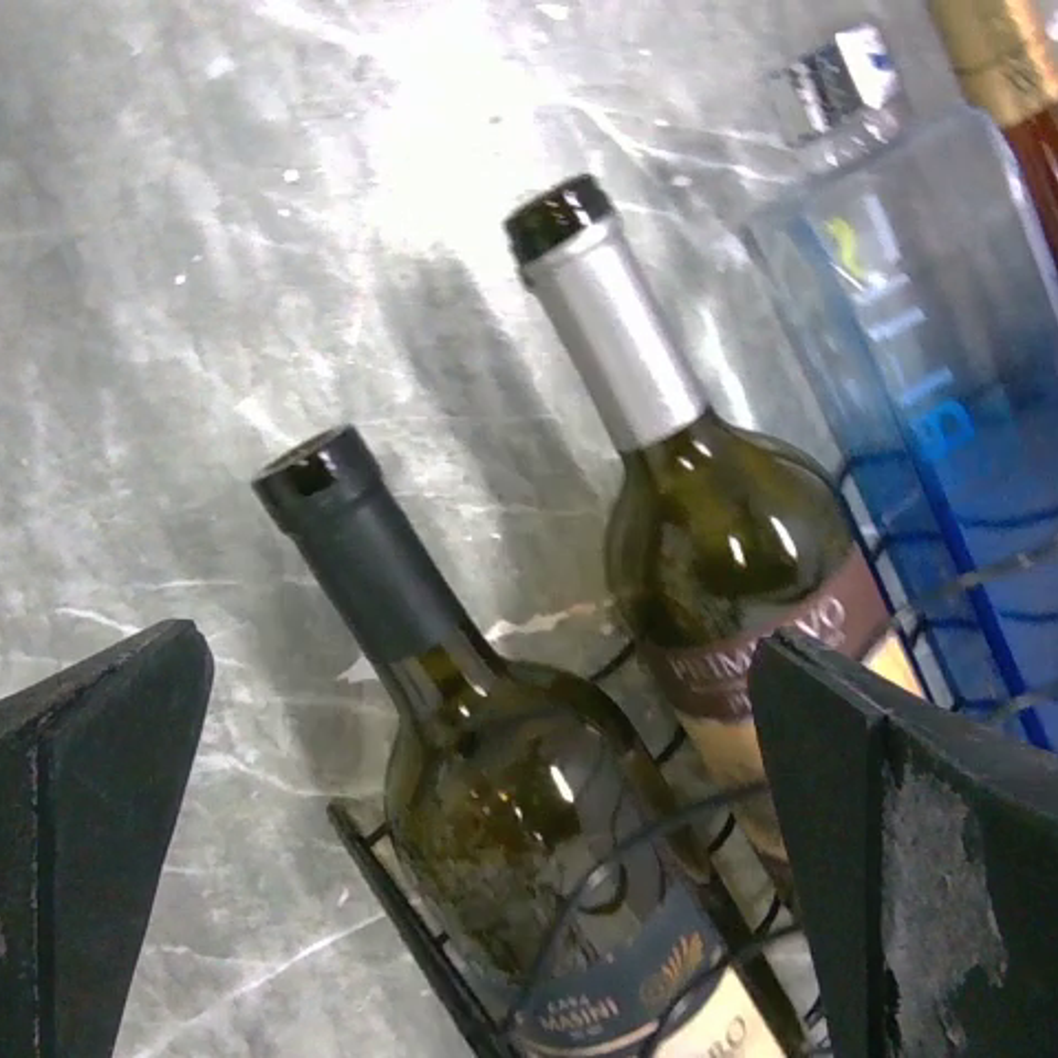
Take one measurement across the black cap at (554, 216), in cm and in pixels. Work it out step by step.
True size ≈ 2.6 cm
Opposite edges: (509, 243), (600, 190)
Size in the image = sqrt((600 - 509)^2 + (243 - 190)^2) = 105 px
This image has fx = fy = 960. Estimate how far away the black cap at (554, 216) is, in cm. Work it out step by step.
Distance from the camera = focal length * true size / size in the image = 960 * 2.6 / 105 = 23.8 cm
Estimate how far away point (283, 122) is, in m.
0.276
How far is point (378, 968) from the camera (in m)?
0.307
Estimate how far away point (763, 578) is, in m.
0.256
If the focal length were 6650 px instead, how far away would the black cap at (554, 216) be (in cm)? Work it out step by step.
Distance from the camera = focal length * true size / size in the image = 6650 * 2.6 / 105 = 164.7 cm
